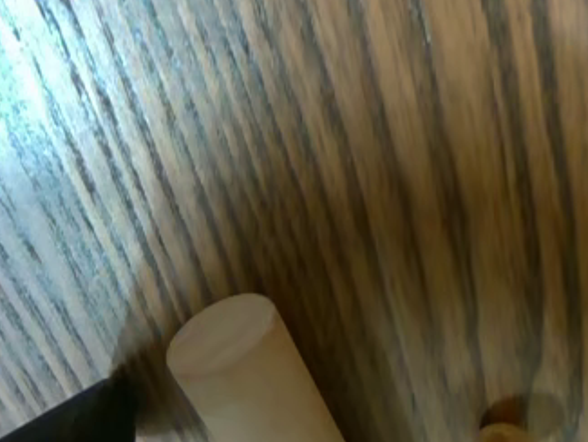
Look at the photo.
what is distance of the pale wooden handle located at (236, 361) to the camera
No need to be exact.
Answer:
7 centimeters
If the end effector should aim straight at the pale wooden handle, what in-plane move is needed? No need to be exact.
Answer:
2 centimeters to the left and 2 centimeters up
